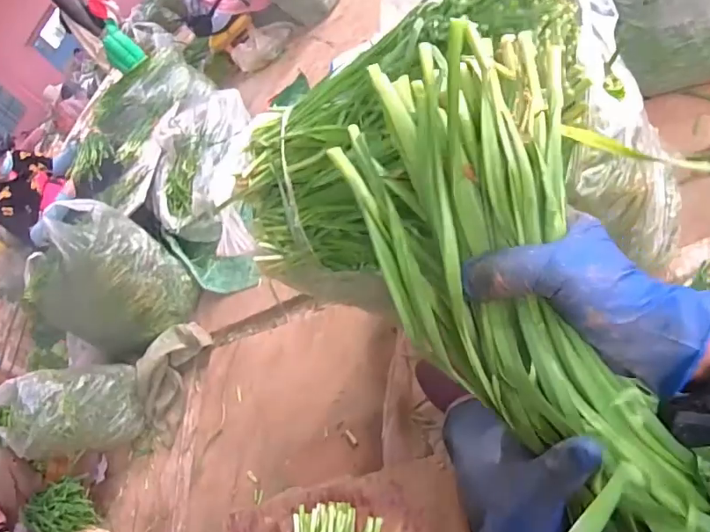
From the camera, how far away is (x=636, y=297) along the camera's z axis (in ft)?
0.81

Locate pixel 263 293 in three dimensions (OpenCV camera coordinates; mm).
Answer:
(-281, 81, 1628)

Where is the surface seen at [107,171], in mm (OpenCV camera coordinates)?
(-1248, -443, 2449)

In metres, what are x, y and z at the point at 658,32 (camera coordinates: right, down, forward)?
(0.597, -0.492, 0.905)

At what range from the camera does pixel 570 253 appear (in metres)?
0.26

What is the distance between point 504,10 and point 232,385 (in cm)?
129.4

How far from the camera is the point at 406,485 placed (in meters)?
0.61

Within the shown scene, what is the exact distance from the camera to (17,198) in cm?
218.3

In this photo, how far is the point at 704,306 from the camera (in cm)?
23.2

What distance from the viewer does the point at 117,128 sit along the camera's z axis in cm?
253.7

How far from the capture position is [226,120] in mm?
2062

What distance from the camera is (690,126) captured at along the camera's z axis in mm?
952

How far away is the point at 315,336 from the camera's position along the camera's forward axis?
1.41m
